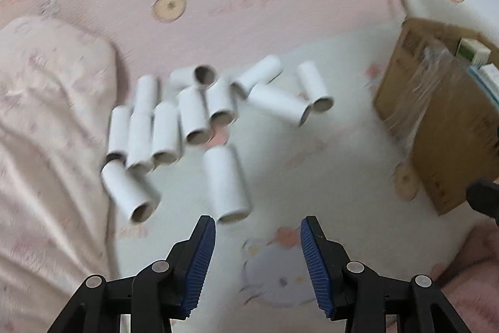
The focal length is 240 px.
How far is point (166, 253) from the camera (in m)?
0.290
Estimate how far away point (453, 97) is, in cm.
22.3
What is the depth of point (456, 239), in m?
0.281
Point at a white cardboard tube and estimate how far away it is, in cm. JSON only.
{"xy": [231, 200], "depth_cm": 32.1}
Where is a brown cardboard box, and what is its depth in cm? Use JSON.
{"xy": [457, 149], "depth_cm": 24.4}
